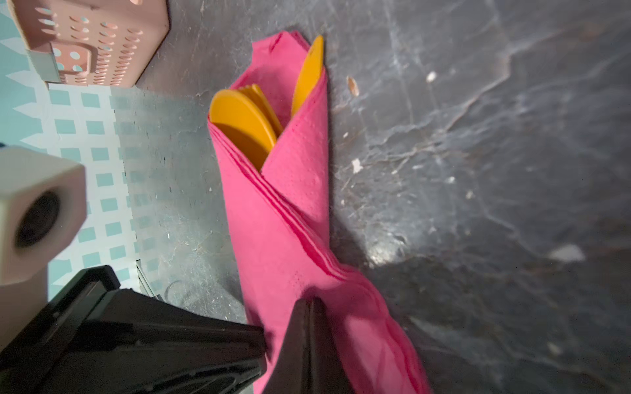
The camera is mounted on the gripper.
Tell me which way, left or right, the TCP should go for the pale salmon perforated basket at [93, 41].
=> From the hand's current position, the pale salmon perforated basket at [93, 41] is to the left.
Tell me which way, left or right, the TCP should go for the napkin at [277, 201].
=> From the hand's current position, the napkin at [277, 201] is to the left.
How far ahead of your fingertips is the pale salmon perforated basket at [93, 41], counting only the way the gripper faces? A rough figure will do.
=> Ignoring sideways offset, the pale salmon perforated basket at [93, 41] is ahead of the fingertips along the gripper's axis by 15 cm.
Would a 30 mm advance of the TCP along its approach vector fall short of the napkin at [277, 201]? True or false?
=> false
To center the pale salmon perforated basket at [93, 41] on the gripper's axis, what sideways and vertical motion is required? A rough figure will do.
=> Aligning the claw with the pale salmon perforated basket at [93, 41] in the end effector's frame takes 18 cm to the left and 11 cm up.
